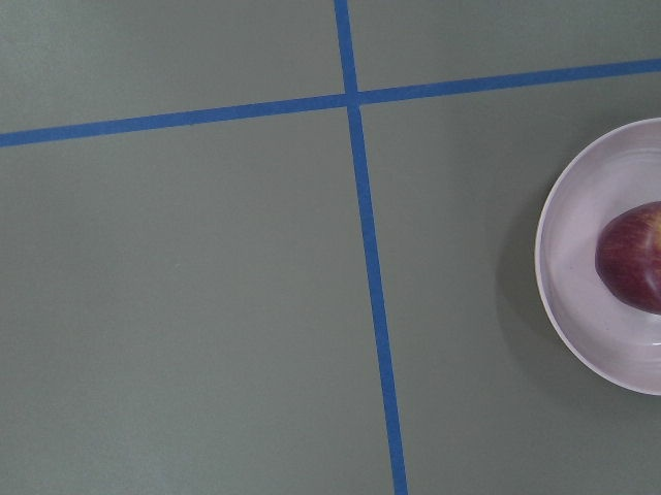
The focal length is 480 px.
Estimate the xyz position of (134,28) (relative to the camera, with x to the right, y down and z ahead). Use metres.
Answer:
(-0.147, -0.167, 0.361)

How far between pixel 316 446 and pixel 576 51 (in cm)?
36.2

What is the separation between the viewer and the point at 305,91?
36.3 centimetres

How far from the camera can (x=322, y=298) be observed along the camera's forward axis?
362 millimetres

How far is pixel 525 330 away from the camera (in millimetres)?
366

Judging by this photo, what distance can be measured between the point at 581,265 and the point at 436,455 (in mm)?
181

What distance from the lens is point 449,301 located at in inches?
14.35

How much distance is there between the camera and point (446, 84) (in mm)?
366

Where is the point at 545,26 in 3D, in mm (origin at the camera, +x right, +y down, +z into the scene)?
(165, -172, 367)

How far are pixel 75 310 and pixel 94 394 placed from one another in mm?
64

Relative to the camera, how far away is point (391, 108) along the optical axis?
0.365 m

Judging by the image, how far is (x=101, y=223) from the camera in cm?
35.9

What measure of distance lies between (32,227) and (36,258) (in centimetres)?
2.3

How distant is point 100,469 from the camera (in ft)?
1.176

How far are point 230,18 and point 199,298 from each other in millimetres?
213

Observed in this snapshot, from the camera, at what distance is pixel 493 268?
0.365 meters

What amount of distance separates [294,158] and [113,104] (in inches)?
5.59

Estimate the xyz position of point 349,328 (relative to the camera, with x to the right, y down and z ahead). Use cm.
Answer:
(1.4, 6.0, 36.3)
